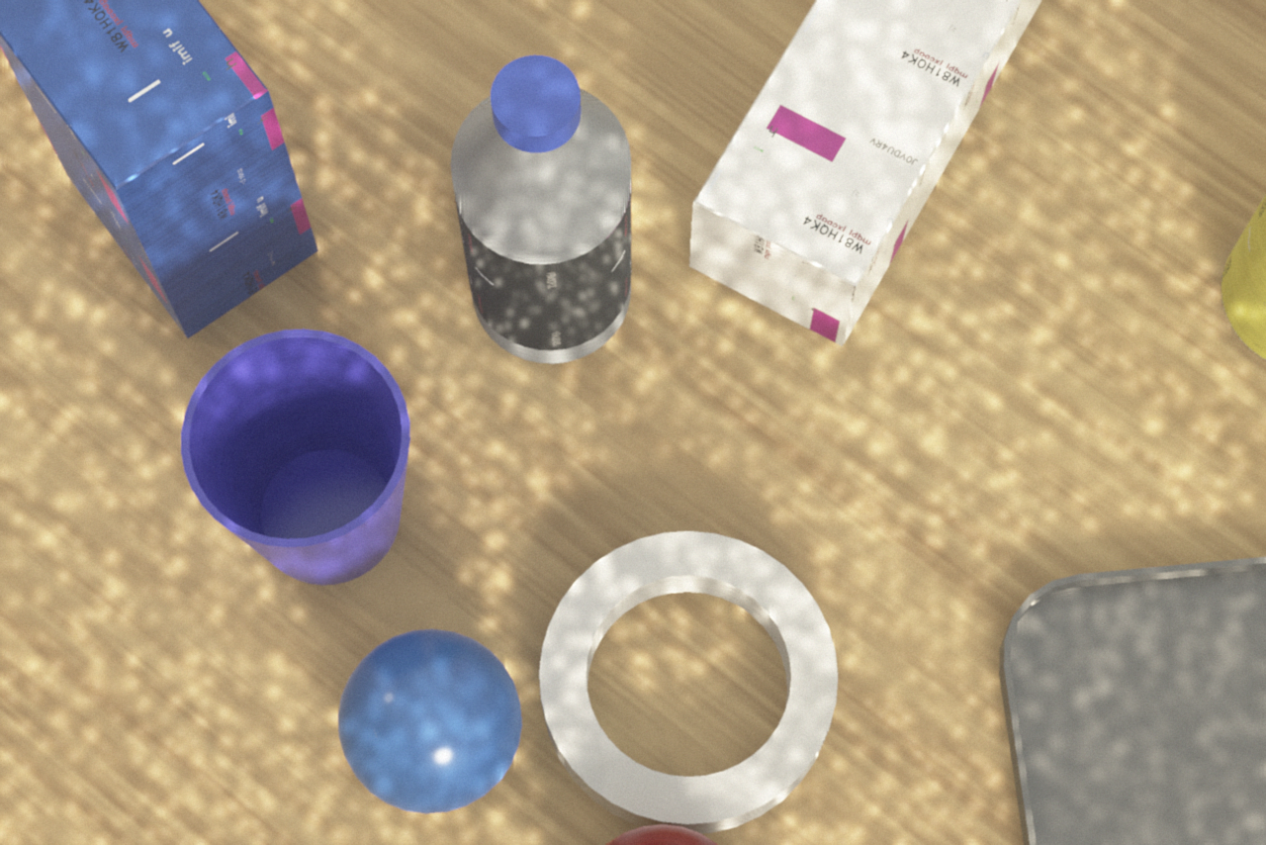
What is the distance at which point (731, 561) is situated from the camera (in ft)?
3.064

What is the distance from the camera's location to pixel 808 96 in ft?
3.114

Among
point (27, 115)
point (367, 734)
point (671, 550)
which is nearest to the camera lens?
point (367, 734)

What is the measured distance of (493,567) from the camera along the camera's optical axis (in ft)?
3.143

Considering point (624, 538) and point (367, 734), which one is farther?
point (624, 538)

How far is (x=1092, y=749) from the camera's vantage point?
0.933 m

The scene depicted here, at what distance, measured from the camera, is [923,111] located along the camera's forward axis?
0.947m

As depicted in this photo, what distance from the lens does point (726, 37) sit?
3.380ft

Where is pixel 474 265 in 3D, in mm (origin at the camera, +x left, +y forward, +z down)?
(59, 924, -58)

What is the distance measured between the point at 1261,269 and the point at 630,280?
0.240m

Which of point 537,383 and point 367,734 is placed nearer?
point 367,734

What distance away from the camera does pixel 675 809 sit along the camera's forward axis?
0.904 m

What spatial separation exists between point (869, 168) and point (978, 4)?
0.082 metres

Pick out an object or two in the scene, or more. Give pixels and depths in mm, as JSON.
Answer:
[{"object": "box", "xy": [164, 143], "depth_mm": 854}]

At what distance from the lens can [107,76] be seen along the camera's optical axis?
0.862 m

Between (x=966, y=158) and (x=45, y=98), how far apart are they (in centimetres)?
37.1

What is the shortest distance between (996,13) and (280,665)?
37.2 centimetres

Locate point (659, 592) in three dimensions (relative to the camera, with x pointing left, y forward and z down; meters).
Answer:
(-0.010, 0.949, 0.065)
